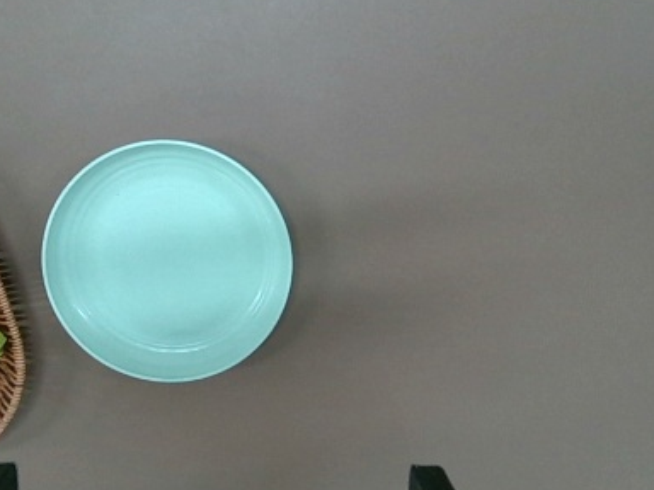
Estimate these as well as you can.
### Would you say the spot at pixel (550, 334) or the spot at pixel (94, 9) is farther from the camera? Answer in JSON.
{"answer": "spot at pixel (550, 334)"}

### How far do you reckon the spot at pixel (520, 126) is from the spot at pixel (94, 9)? (Unit: centimeters) Answer in JSON.
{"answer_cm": 34.6}

### How far does the camera sit from the spot at pixel (520, 126)? (Unit: centimeters) Answer in JSON.
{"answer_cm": 54.1}

### What depth would a depth sensor at the camera report for the spot at pixel (218, 269)? (Unit: centimeters) Answer in JSON.
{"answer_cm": 53.6}

### I need the actual distance from the spot at pixel (281, 104) to the spot at pixel (613, 0), not the on-screen one. (Unit: centimeters) Answer in JSON.
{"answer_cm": 26.7}

### What is the true 3D distance from the spot at pixel (218, 269) to the spot at pixel (252, 104)? (Unit: centimeters) Answer in JSON.
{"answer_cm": 13.6}

### How far off is the spot at pixel (281, 104) from whoever took this picture? (Unit: centimeters) Answer in JSON.
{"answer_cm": 51.7}

### Along the viewing direction, how far away is the spot at pixel (252, 104)? (Unit: centimeters) Answer in JSON.
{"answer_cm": 51.4}

